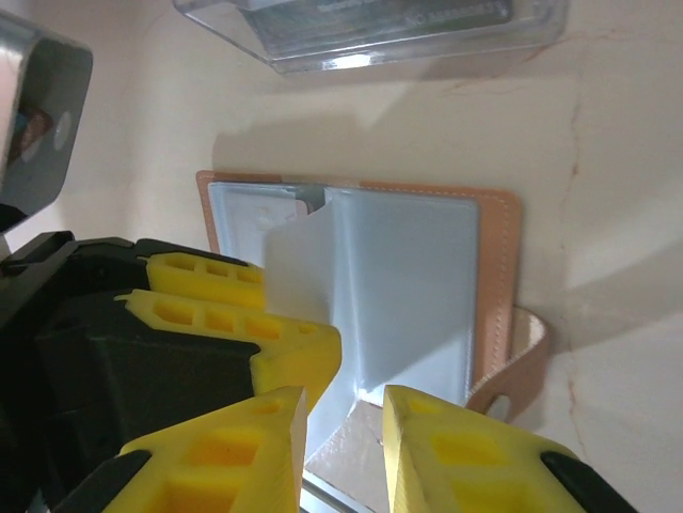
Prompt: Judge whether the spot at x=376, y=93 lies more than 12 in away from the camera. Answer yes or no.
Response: no

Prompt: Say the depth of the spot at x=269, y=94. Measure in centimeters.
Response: 18 cm.

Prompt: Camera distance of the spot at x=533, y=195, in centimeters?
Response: Close to 13 cm.

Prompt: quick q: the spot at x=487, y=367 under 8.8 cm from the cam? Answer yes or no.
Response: no

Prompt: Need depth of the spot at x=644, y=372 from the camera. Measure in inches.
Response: Close to 5 in.

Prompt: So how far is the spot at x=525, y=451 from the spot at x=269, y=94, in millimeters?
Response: I get 161 mm.

